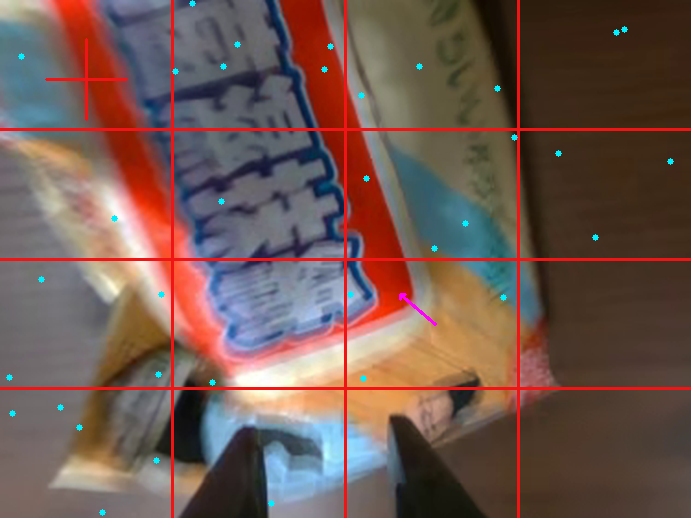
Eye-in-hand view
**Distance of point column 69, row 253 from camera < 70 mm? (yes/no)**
No.

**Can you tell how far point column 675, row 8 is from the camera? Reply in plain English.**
About 144 mm.

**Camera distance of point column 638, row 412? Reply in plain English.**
I'd say 223 mm.

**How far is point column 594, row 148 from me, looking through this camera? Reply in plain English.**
It's roughly 161 mm from the lens.

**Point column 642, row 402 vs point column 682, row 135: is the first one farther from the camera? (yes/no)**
Yes.

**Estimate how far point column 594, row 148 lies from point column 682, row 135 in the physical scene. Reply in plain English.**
~24 mm

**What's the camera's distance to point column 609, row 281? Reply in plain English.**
187 mm or so.

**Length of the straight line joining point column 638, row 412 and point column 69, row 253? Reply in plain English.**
Just about 200 mm.

